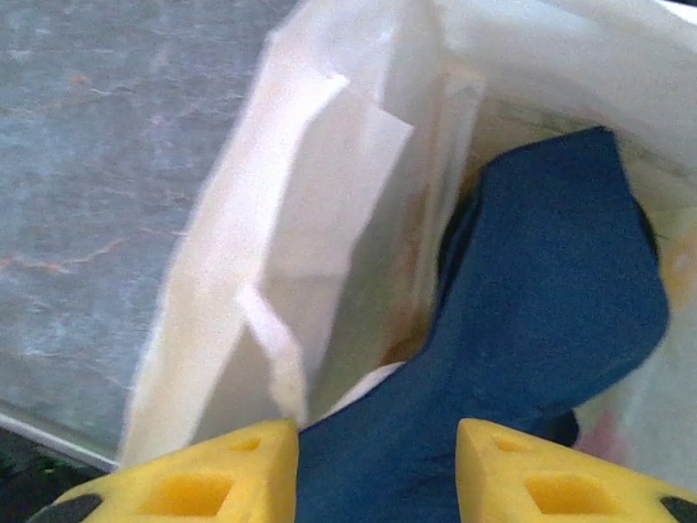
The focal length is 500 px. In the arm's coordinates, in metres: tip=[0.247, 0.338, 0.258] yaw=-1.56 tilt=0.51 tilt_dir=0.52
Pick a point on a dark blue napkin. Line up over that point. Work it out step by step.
Dark blue napkin: at (539, 298)
Where the gripper would land: (475, 305)
Offset right in the picture ≈ 0.032 m
Offset up in the picture ≈ 0.020 m
Picture right, in the arm's axes = (cos(yaw), sin(yaw)) = (cos(-1.56), sin(-1.56)) = (0.011, -1.000)
Picture up, in the arm's axes = (-sin(yaw), cos(yaw)) = (1.000, 0.011)
Move = offset right × picture right + offset up × picture up = 0.032 × (0.011, -1.000) + 0.020 × (1.000, 0.011) = (0.020, -0.032) m
Goal = tip + move = (0.247, 0.338) + (0.020, -0.032) = (0.267, 0.306) m
Distance to move = √(0.020² + (-0.032)²) = 0.038 m
Lined up to begin with (within 0.02 m)? 0.038 ≥ 0.02, so no
